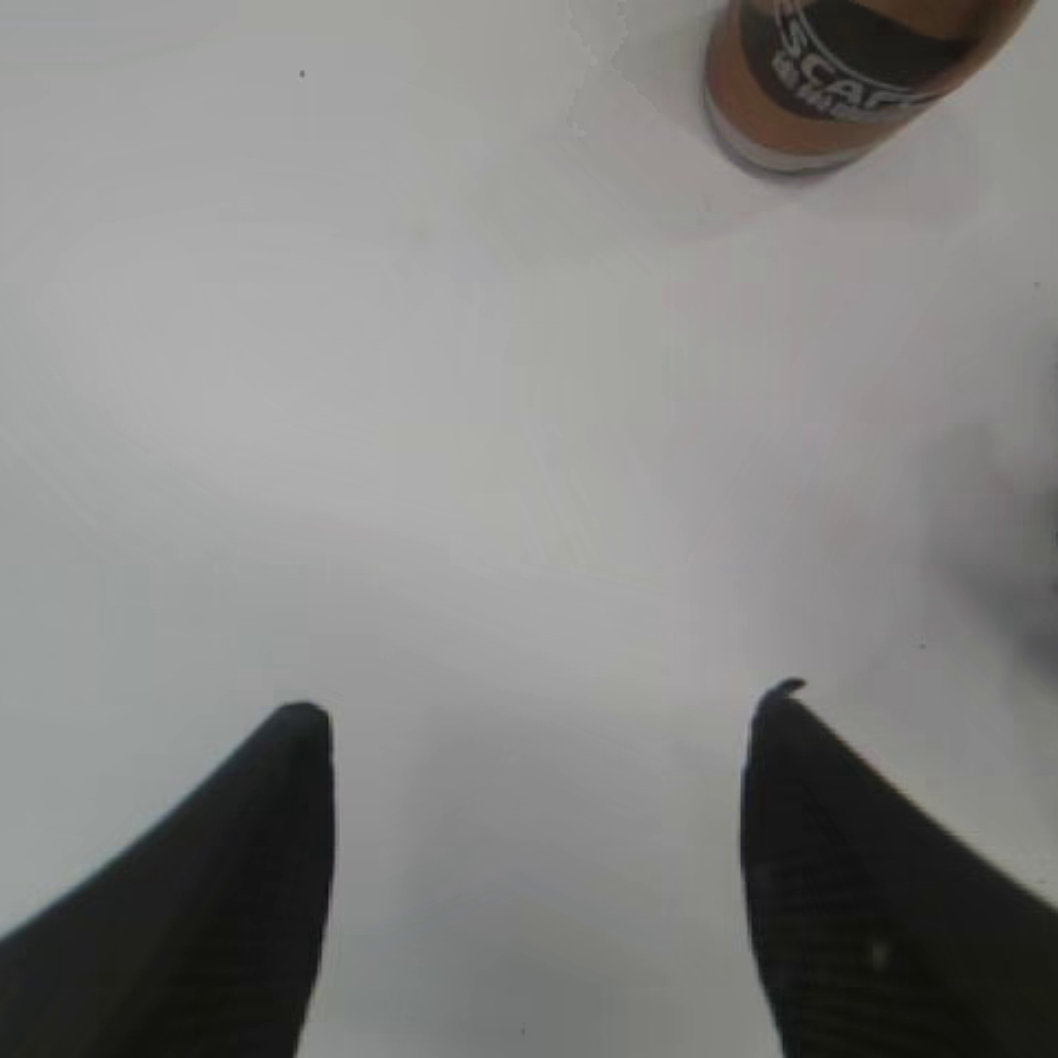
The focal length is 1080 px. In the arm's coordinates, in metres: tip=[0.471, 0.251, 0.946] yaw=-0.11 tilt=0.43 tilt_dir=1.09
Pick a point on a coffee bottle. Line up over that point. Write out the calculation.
Coffee bottle: at (851, 76)
Going straight down, the gripper lands at: (423, 629)
Error right in the image ≈ 0.092 m
Error up in the image ≈ 0.133 m
Image right, in the arm's axes = (cos(yaw), sin(yaw)) = (cos(-0.11), sin(-0.11)) = (0.994, -0.110)
Image up, in the arm's axes = (-sin(yaw), cos(yaw)) = (0.110, 0.994)
Move = error right · image right + error up · image up = 0.092 · (0.994, -0.110) + 0.133 · (0.110, 0.994) = (0.106, 0.122) m
New position = tip + move = (0.471, 0.251) + (0.106, 0.122) = (0.577, 0.373) m
Length of the move = √(0.106² + 0.122²) = 0.162 m
Already lined up (within 0.02 m)? 0.162 ≥ 0.02, so no
